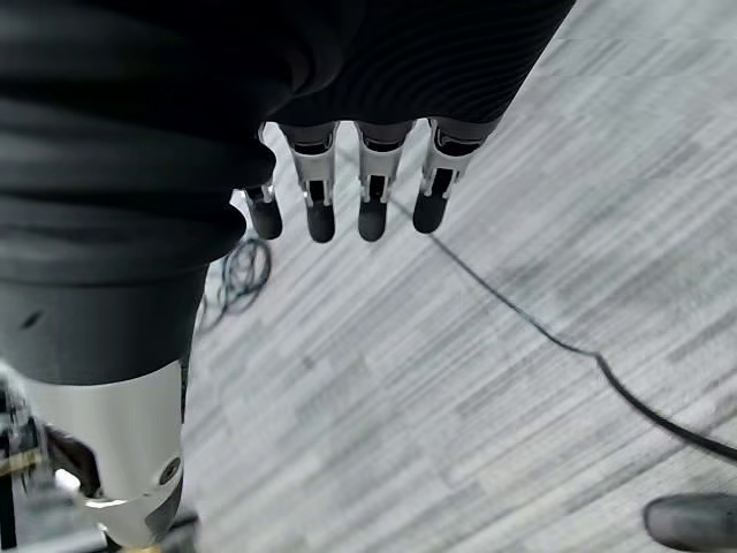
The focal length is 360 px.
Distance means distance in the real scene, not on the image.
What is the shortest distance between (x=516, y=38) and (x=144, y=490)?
4.82 inches

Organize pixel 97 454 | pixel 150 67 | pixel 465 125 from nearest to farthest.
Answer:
pixel 150 67 < pixel 97 454 < pixel 465 125

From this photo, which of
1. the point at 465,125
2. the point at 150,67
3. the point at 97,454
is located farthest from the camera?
the point at 465,125

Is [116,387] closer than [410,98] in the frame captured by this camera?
Yes

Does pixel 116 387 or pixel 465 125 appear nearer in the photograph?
pixel 116 387

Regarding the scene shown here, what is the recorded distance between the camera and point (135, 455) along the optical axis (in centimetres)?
7.2

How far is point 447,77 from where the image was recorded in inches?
3.31

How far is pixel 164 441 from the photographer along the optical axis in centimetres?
7.7

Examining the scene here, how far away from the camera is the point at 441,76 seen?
0.083 m

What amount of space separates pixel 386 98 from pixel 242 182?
0.155ft

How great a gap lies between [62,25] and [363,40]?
2.08 inches

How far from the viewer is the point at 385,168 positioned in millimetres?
160

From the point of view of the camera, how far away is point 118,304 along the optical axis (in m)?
0.057

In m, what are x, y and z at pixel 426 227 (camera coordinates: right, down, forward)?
(0.037, -0.033, 0.179)

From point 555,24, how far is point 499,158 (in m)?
0.886

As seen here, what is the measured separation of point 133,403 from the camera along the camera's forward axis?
67 mm

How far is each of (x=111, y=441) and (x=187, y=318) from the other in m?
0.026

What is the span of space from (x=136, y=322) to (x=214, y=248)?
0.057ft

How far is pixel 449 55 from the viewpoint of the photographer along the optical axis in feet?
0.256

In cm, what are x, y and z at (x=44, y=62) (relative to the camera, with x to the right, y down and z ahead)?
(-3.6, -2.7, 4.2)

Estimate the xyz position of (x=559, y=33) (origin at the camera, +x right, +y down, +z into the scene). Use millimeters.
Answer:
(473, -592, 826)

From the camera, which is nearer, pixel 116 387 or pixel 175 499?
pixel 116 387

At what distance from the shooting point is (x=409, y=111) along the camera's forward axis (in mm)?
94
